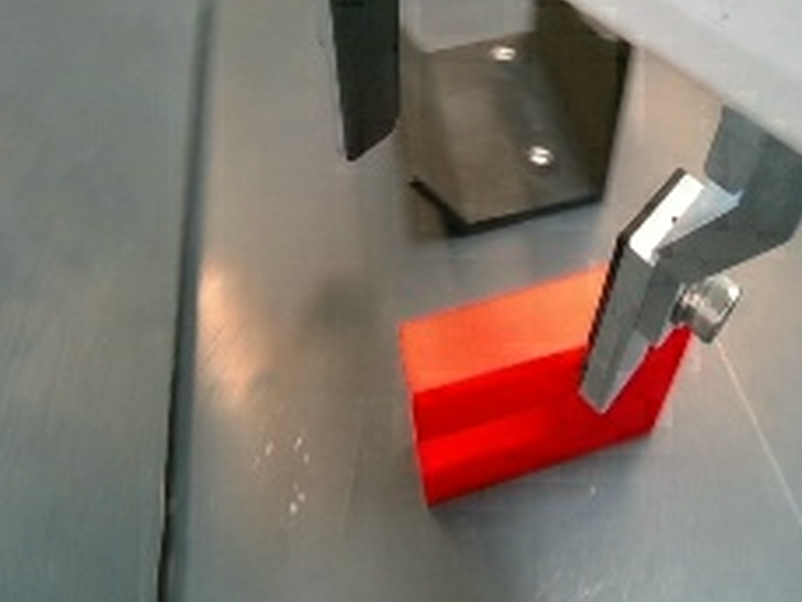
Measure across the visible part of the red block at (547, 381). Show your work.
Real size ~ 6.3 cm
Edge pixels: (522, 293), (569, 458)
Apparent size = sqrt((569 - 522)**2 + (458 - 293)**2) = 172 px
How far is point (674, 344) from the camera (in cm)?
19.4
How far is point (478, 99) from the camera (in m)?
0.329
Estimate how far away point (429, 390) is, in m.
0.175
